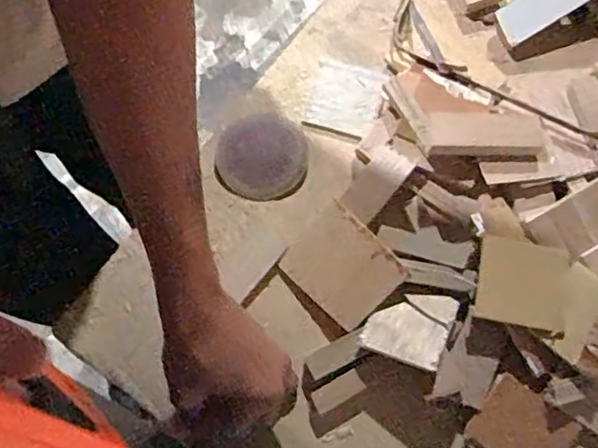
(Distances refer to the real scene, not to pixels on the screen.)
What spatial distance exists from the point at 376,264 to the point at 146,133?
0.23m

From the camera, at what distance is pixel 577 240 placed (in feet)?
1.67

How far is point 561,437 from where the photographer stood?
47.8 centimetres

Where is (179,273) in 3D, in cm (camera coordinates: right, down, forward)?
(-7.9, 3.3, 40.0)

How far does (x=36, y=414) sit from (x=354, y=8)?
47.8 cm

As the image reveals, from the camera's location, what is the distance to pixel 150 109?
35.7 centimetres

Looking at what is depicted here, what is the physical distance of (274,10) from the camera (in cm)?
153.3

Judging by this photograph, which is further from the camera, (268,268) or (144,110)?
(268,268)

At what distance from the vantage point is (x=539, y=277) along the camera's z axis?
497 mm

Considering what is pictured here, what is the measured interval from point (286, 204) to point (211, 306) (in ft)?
0.56

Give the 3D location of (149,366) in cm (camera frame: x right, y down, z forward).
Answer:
(-12.8, 12.2, 51.8)

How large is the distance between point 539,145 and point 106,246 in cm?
39.3

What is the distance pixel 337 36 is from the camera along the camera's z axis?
1.938 ft

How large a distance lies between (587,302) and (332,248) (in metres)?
0.21

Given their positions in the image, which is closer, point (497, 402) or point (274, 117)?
point (497, 402)

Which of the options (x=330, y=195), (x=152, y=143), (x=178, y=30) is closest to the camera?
(x=178, y=30)

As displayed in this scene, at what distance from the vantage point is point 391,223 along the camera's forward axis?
1.733 ft

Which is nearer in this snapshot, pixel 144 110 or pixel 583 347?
pixel 144 110

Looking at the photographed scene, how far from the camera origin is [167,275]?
403 millimetres

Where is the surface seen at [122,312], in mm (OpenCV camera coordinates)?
(-153, 77, 527)

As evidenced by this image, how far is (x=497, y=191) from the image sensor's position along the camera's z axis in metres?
0.53

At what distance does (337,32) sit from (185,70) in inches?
11.14

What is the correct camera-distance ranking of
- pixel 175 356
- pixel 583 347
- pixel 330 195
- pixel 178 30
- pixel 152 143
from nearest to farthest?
1. pixel 178 30
2. pixel 152 143
3. pixel 175 356
4. pixel 583 347
5. pixel 330 195
